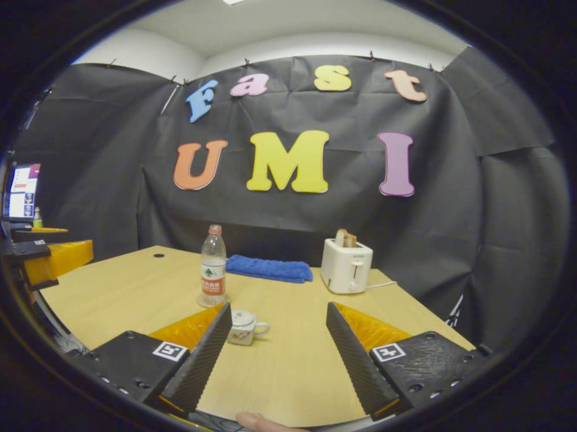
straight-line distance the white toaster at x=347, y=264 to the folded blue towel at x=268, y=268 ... 35.2 centimeters
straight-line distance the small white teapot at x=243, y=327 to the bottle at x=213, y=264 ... 18.6 centimeters
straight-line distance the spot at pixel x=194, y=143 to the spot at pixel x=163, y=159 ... 20.9 centimeters
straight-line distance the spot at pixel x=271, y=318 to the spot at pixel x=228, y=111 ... 111.4 centimeters
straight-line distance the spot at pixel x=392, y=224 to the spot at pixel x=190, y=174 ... 99.4 centimeters
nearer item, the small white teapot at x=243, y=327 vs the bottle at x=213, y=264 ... the small white teapot
